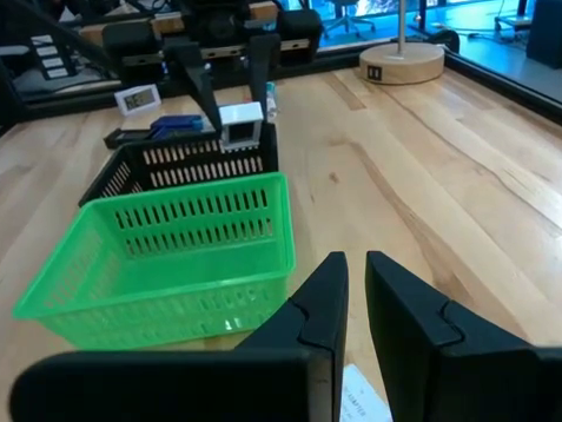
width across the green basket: 153 mm.
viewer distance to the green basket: 302 mm.
